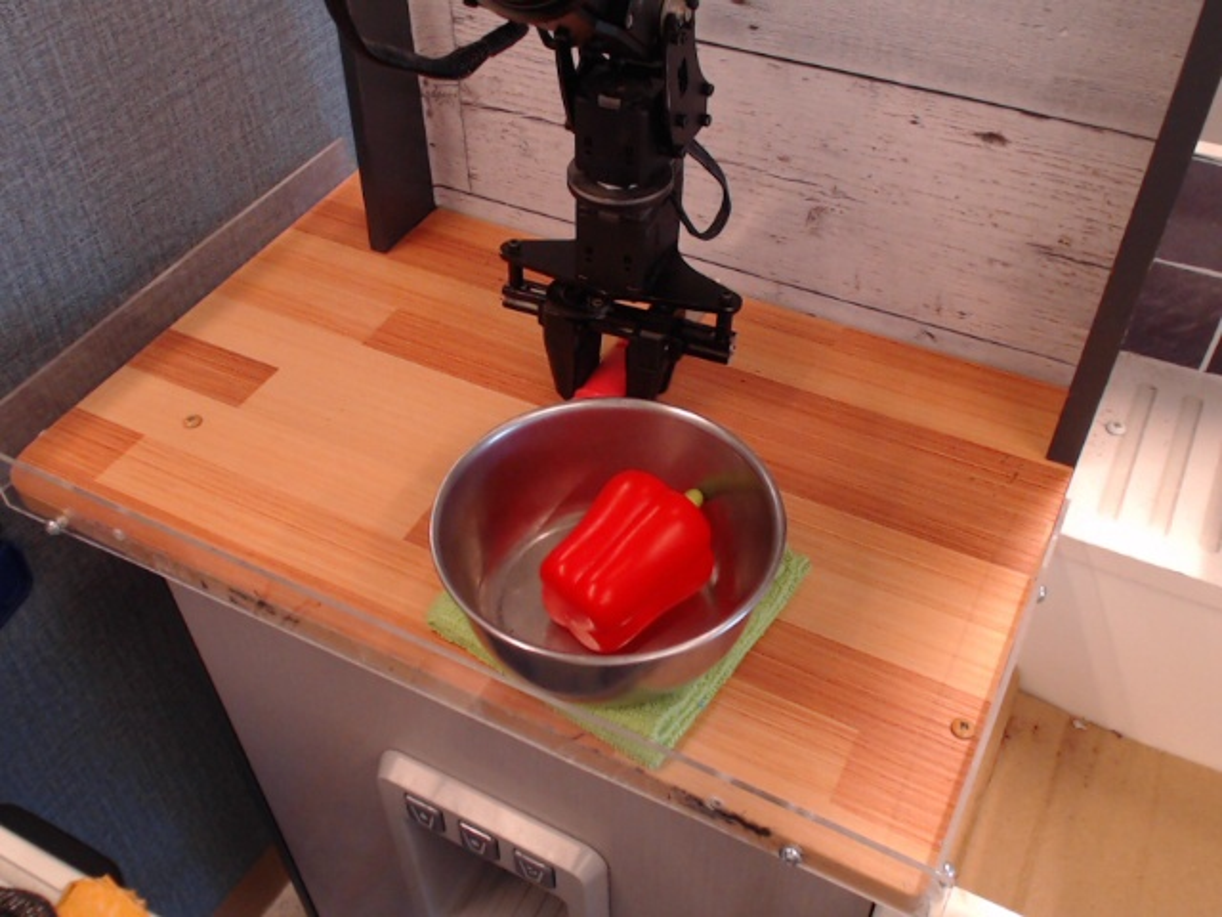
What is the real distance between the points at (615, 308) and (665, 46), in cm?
12.3
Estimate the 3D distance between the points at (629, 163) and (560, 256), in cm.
6.7
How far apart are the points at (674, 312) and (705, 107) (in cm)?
8.0
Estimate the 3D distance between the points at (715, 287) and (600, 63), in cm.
9.5
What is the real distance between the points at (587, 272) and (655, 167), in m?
0.052
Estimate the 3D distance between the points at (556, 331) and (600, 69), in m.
0.108
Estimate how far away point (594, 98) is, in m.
0.408
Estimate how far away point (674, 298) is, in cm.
45.5
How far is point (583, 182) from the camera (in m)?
0.430
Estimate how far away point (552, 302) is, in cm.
47.6
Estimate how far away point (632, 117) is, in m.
0.406
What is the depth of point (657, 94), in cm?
41.0
